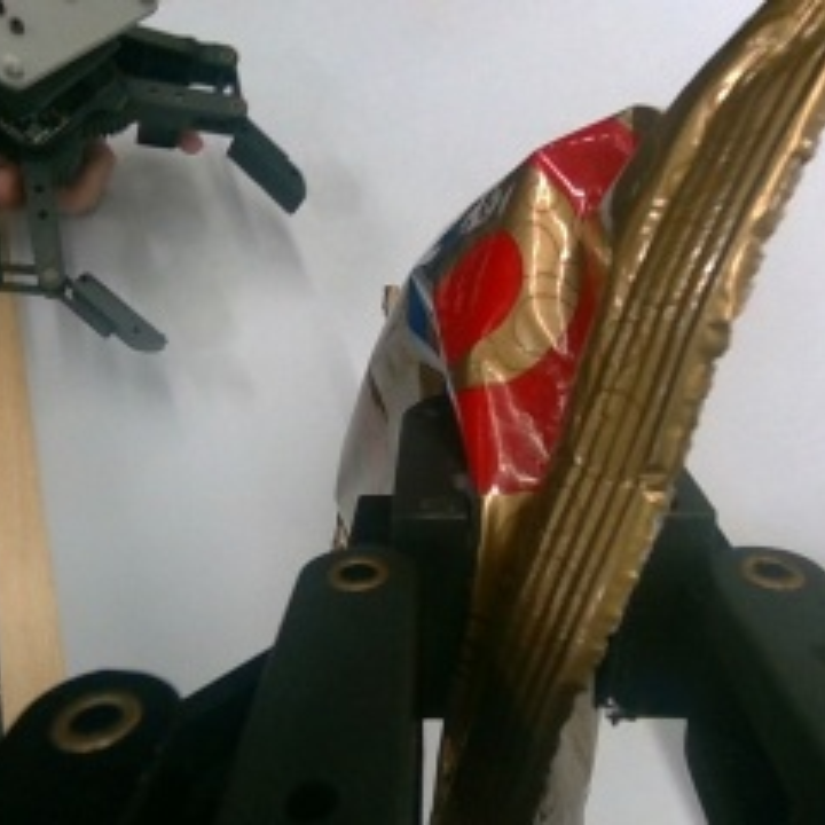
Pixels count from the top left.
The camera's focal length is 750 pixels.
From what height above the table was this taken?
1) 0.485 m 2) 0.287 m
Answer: 2
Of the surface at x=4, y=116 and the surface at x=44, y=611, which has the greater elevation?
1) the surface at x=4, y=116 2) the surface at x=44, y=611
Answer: 1
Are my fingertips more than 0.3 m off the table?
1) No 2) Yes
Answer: 1
